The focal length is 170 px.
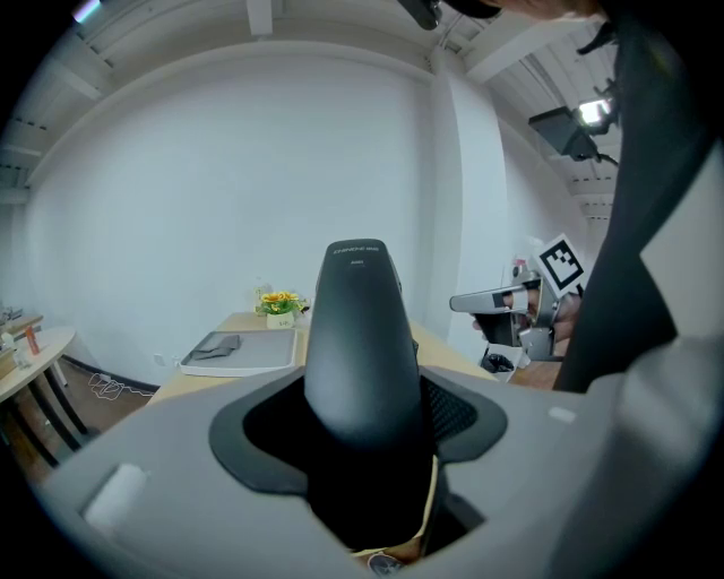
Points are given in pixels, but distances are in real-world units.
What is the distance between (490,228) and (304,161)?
1243 millimetres

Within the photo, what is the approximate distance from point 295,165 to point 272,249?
47.6cm

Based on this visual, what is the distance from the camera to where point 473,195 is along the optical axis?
0.887 meters

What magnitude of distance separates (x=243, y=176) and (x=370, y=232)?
77.7cm

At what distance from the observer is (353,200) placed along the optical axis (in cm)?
91.4

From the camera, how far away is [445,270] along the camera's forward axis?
3.551 ft

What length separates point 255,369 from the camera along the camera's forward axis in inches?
16.78

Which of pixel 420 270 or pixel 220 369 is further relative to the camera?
pixel 420 270

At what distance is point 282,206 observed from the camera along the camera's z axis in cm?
80.4

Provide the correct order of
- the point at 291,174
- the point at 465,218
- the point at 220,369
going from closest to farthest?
the point at 220,369 < the point at 291,174 < the point at 465,218

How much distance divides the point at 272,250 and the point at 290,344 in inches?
21.07

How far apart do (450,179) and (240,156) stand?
1.256 m

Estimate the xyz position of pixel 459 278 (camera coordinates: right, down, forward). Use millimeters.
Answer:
(611, -68, 988)

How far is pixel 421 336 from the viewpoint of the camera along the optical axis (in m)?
0.721

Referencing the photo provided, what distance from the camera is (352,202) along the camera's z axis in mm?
915

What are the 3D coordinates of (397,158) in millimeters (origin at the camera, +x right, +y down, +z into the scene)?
(224, -839, 926)

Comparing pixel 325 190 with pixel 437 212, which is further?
pixel 437 212

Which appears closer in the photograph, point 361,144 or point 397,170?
point 361,144

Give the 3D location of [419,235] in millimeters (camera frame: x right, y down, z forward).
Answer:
(385, -368, 1104)

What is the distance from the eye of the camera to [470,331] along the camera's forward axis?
1.134m

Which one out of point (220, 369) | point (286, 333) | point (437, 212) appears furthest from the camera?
point (437, 212)

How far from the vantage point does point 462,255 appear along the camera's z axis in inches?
37.57

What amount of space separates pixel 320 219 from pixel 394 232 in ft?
1.504
